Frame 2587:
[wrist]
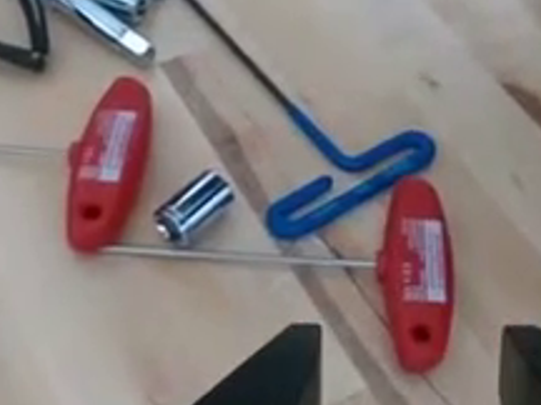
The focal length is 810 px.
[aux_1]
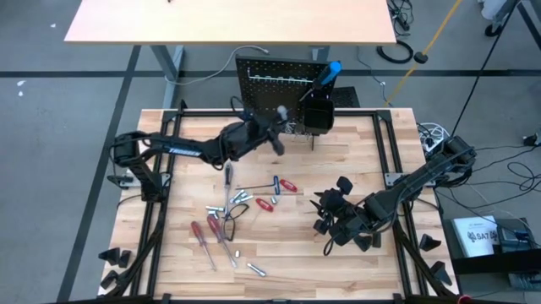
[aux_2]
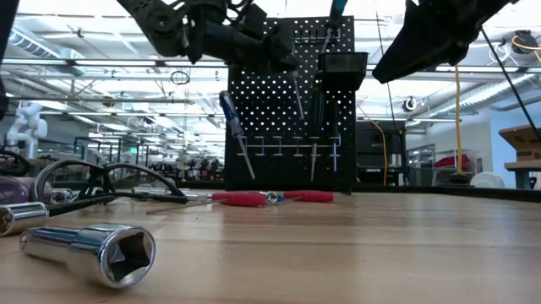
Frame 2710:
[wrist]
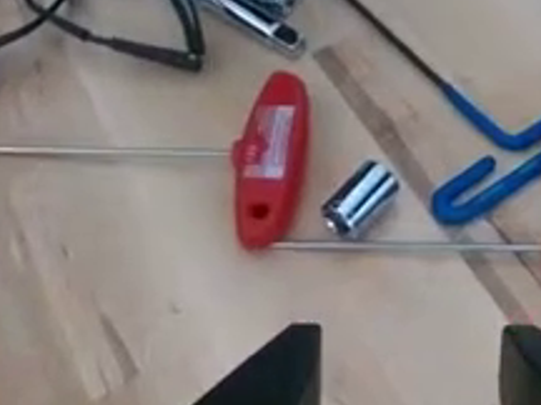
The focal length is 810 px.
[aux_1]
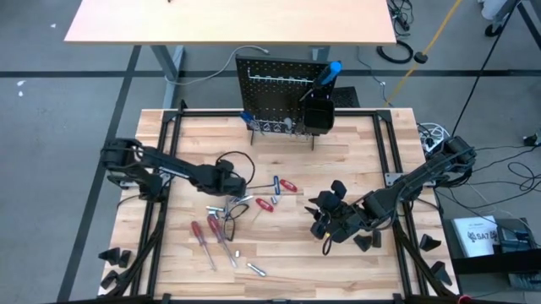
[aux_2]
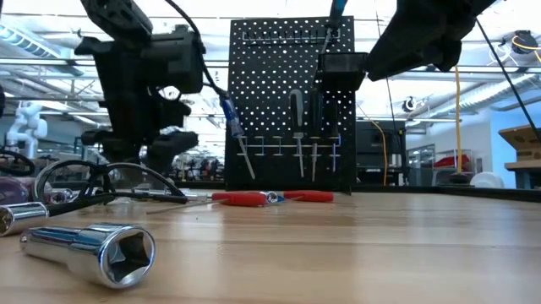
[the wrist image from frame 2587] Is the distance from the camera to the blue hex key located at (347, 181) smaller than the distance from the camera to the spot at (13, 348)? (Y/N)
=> N.
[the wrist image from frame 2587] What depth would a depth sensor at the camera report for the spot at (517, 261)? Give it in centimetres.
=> Estimated at 30.0 centimetres.
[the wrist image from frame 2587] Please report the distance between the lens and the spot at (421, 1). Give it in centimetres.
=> It's about 38.5 centimetres away.
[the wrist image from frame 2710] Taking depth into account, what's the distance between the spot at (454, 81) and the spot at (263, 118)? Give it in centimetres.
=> Just about 8.2 centimetres.
